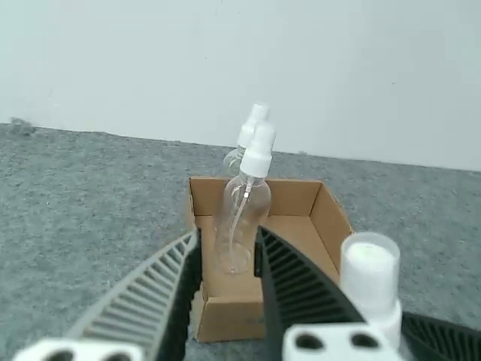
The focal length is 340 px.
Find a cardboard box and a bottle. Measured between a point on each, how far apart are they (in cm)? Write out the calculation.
Cardboard box: pixel (306, 216), depth ≈ 38.5 cm
Bottle: pixel (246, 201), depth ≈ 29.2 cm
Offset in the image plane ≈ 7.4 cm
Depth offset = 38.5 − 29.2 = 9.3 cm
Straight-line distance = √(offset in the image plane² + depth offset²) = √(7.4² + 9.3²) = 11.9 cm
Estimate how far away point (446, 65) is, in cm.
45.7
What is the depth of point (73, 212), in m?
0.315
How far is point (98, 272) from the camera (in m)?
0.272
